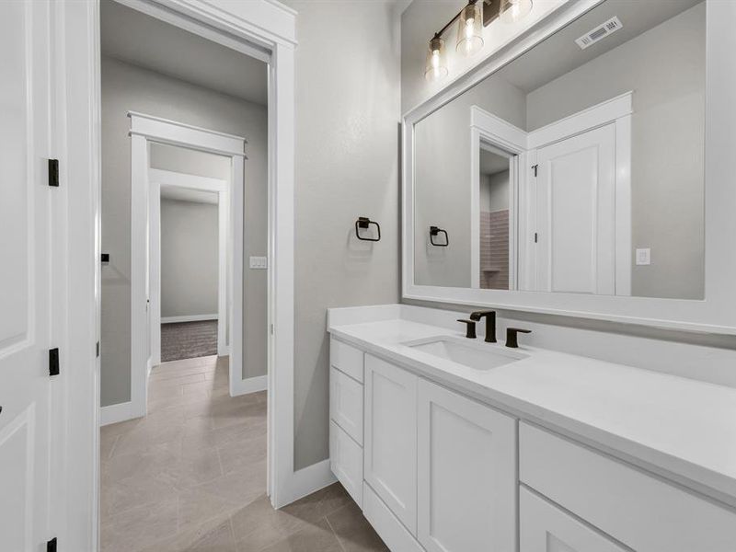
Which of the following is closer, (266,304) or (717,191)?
(717,191)

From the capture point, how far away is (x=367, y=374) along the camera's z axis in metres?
1.33

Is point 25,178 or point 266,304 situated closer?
point 25,178

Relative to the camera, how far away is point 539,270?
1.24 meters

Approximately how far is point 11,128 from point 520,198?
63.1 inches

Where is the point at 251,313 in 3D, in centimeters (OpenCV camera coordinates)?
(-110, 36, 297)

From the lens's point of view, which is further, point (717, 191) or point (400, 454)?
point (400, 454)

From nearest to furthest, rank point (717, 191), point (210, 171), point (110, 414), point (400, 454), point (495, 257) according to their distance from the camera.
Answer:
point (717, 191)
point (400, 454)
point (495, 257)
point (110, 414)
point (210, 171)

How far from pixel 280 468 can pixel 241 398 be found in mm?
1500

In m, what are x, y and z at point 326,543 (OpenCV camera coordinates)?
(-0.17, 1.11, 1.30)

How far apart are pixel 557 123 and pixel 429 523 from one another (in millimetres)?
1468

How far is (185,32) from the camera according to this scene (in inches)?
86.5

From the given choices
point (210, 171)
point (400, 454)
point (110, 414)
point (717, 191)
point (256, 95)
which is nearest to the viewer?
point (717, 191)

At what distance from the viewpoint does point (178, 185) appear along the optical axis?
3.86 m

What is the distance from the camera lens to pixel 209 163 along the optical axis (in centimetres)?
402

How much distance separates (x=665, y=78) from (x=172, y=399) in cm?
358

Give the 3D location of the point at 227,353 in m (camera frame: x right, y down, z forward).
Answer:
(-1.88, 1.05, 4.20)

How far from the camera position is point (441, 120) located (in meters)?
1.70

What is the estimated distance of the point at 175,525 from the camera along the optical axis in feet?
4.58

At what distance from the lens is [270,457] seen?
5.19 feet

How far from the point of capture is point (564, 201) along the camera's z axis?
115 centimetres

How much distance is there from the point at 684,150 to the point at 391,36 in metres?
1.70

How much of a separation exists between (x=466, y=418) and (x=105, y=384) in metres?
2.67
